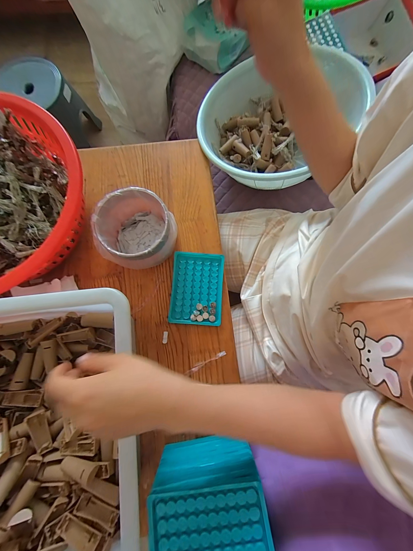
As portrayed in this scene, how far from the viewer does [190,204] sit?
420 millimetres

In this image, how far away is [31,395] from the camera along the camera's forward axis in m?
0.284

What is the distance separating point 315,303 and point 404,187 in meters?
0.161

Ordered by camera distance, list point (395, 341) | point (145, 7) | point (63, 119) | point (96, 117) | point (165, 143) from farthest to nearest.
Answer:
point (96, 117)
point (63, 119)
point (145, 7)
point (165, 143)
point (395, 341)

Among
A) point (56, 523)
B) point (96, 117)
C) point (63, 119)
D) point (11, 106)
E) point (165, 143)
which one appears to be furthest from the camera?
point (96, 117)

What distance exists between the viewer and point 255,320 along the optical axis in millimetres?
394

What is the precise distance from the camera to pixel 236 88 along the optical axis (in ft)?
1.559

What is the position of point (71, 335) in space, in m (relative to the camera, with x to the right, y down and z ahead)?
(-0.202, 0.090, 0.308)

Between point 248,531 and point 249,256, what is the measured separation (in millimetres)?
378

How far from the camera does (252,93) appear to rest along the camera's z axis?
0.497 m

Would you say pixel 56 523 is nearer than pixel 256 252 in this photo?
Yes

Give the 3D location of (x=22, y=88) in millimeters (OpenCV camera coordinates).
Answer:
(-697, -708, 783)

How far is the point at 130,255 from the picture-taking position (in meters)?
0.317

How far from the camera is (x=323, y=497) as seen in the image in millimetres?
283

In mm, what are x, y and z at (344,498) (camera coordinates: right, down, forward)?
(186, 302, 279)

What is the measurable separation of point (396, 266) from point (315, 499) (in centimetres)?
32.7

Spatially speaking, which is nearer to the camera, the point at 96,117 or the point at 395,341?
the point at 395,341

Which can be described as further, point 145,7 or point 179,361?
point 145,7

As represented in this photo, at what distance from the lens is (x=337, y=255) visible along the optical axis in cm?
26.5

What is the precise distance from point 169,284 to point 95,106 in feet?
3.807

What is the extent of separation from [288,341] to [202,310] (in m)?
0.166

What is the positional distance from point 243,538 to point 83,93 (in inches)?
61.00

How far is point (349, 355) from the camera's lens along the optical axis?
0.804 ft
